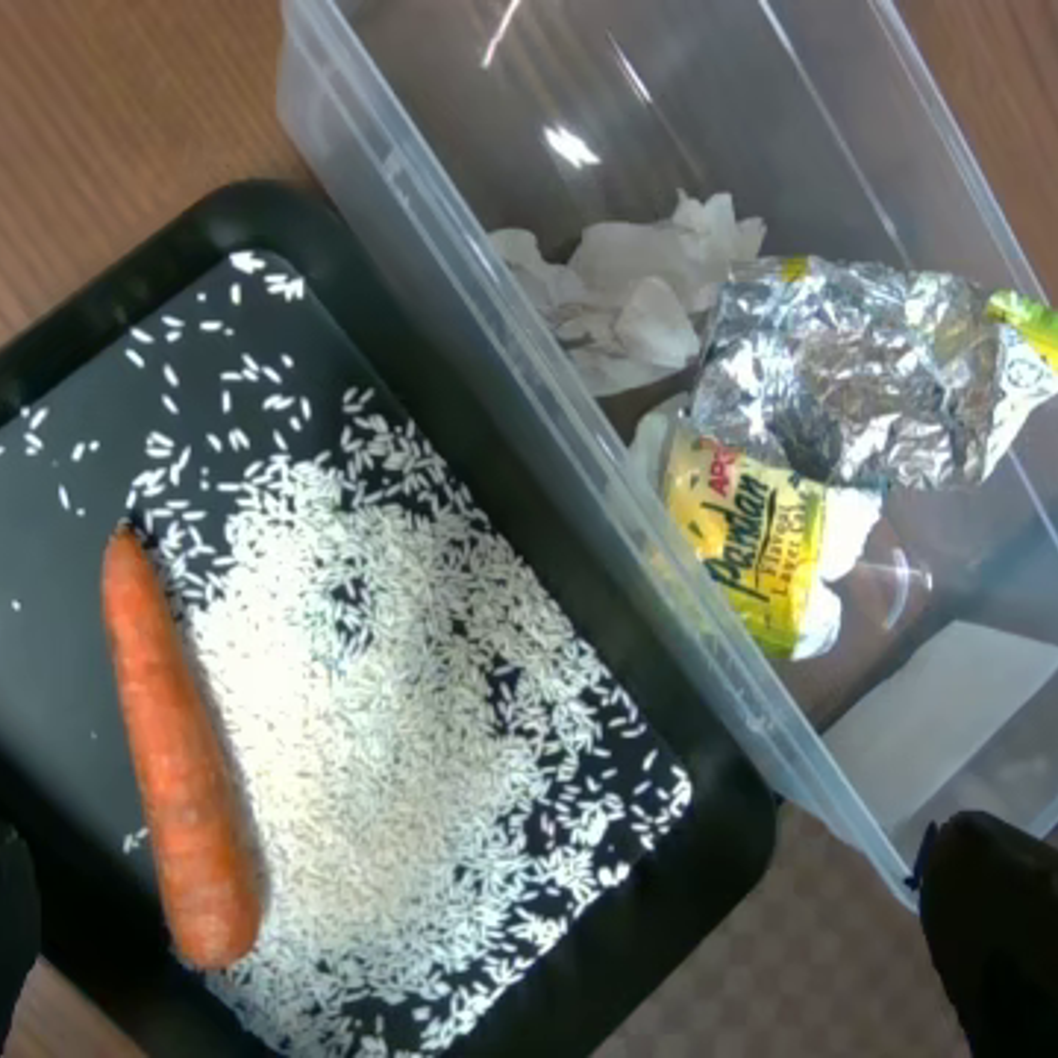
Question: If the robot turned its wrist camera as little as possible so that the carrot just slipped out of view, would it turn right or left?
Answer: right

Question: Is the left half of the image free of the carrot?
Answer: no

